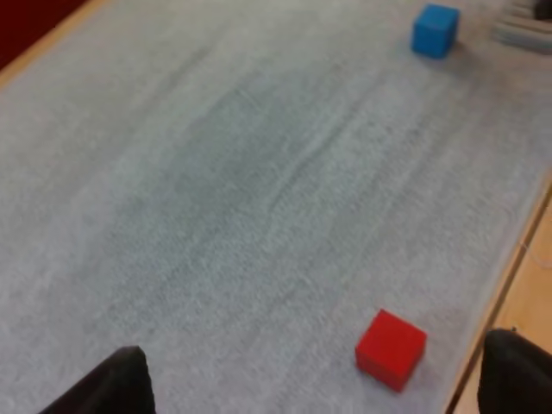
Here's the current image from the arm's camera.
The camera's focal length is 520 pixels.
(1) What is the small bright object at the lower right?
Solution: It is a red cube.
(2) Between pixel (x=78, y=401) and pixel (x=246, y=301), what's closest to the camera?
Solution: Going with pixel (x=78, y=401).
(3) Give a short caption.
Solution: Two coloured cubes on a grey surface
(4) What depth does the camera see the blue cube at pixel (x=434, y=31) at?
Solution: About 588 millimetres from the camera.
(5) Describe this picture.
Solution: A red cube and a blue cube sit apart on a pale grey, cloth-like surface with wood along its edges, and dark gripper tips show at the bottom corners.
